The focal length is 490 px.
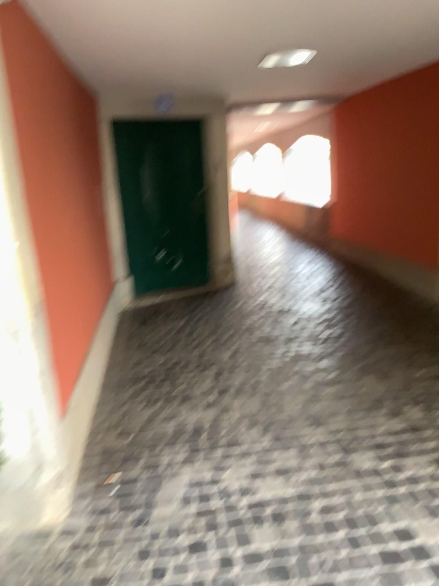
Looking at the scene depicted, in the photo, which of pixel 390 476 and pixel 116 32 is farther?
pixel 116 32

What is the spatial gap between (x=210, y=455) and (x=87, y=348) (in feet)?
3.93

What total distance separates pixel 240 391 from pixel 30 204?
69.3 inches

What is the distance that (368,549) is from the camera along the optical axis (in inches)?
72.5

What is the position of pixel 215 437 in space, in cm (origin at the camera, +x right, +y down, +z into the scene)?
(-3, 79, 264)

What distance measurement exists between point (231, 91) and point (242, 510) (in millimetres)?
3792

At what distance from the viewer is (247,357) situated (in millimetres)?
3680

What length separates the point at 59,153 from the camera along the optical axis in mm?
2832

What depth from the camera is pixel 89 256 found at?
12.1 ft

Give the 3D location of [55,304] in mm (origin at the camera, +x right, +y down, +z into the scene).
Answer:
(-802, 64, 2371)

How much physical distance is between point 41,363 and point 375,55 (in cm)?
323

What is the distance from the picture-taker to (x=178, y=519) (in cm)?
206

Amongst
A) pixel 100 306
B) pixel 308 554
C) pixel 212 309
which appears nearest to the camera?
pixel 308 554

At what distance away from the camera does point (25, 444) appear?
6.48 feet

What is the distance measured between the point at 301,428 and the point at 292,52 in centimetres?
254

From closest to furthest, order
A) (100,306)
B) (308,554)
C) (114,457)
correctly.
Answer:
(308,554)
(114,457)
(100,306)

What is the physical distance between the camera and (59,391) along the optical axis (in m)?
2.32

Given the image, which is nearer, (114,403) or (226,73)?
(114,403)

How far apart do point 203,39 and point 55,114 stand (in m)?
1.00

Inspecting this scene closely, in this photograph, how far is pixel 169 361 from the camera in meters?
3.69

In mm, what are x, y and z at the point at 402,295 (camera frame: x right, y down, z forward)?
(1815, 40, 4883)

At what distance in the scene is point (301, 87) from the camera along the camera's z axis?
4727mm

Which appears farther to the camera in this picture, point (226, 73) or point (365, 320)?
point (365, 320)
